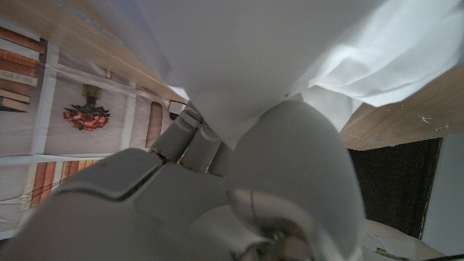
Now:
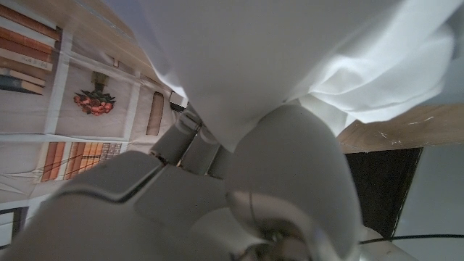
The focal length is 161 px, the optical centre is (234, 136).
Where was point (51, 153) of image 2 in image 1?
[40, 175]
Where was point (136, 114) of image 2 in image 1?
[133, 126]
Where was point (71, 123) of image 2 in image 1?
[61, 141]
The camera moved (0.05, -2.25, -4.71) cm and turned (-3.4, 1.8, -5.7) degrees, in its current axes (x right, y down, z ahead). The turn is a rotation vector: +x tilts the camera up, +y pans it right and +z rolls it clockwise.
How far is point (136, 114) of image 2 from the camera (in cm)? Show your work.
In image 1: (133, 126)
Lens distortion: small
Corrected for the turn = (133, 126) rotated by (3.4, -1.8, 5.7) degrees = (127, 106)
Shift in x = 127 − 136 = -9 px, too small to triangulate
Depth by eye ≈ 56.5 cm
